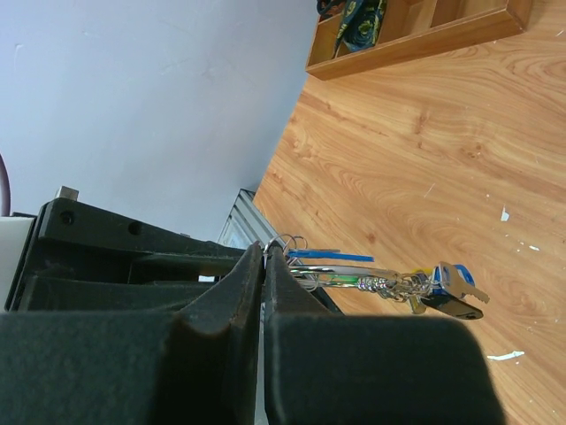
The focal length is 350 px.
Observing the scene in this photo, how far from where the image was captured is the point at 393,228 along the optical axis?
18.13 inches

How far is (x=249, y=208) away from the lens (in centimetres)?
78.9

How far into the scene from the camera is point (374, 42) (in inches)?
19.33

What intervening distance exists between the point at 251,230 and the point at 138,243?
593 millimetres

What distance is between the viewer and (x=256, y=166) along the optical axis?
831 mm

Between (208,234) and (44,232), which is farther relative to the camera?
(208,234)

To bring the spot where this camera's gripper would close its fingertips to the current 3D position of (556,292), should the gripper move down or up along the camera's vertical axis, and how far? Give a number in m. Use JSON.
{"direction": "down", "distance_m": 0.054}

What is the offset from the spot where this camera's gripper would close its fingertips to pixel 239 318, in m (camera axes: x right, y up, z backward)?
(-0.003, -0.004, 0.074)

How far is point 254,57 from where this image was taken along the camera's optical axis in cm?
70.8

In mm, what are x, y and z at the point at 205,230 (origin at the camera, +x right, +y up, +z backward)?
(-185, -51, -853)

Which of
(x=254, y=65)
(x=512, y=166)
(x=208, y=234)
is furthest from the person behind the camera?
(x=208, y=234)

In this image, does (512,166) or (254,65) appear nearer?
(512,166)

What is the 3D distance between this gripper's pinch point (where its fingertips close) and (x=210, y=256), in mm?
39

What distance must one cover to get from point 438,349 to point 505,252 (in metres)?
0.380

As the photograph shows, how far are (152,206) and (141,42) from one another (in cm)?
33.2

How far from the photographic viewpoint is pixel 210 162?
775 millimetres

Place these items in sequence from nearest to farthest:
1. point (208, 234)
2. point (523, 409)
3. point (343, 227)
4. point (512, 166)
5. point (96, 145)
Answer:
point (523, 409)
point (512, 166)
point (343, 227)
point (96, 145)
point (208, 234)

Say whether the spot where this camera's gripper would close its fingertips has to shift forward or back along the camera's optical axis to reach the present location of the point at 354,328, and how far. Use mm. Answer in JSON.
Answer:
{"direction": "back", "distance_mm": 116}

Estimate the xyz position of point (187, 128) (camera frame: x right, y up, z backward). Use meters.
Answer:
(-0.195, 0.170, -0.719)

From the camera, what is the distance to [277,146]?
754mm

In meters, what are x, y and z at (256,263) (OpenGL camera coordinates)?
(-0.009, -0.019, -0.121)

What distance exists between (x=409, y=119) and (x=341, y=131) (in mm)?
134

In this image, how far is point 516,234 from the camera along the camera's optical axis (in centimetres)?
33.9

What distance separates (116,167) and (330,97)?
1.463 ft

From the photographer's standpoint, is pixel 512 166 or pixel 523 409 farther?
pixel 512 166

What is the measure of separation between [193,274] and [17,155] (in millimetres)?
624

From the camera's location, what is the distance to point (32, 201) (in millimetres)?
657
